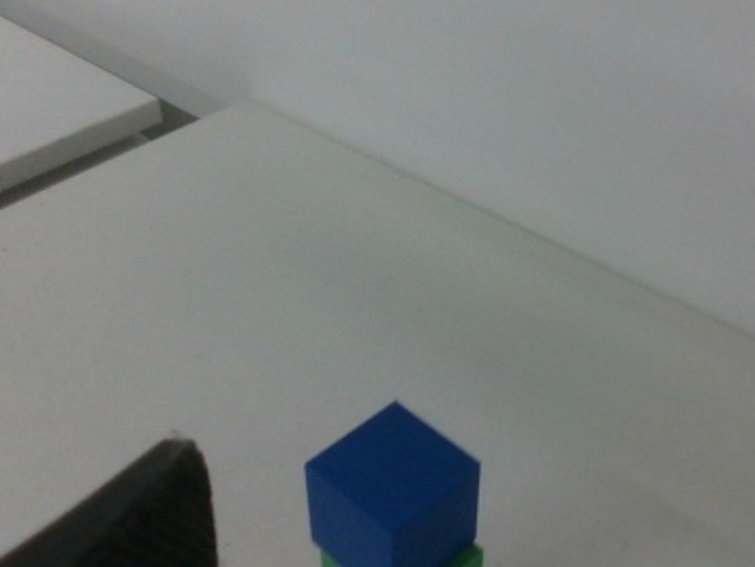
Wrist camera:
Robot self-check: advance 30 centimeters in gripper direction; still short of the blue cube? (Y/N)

N.

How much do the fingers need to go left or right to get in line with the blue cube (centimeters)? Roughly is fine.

3 centimeters left.

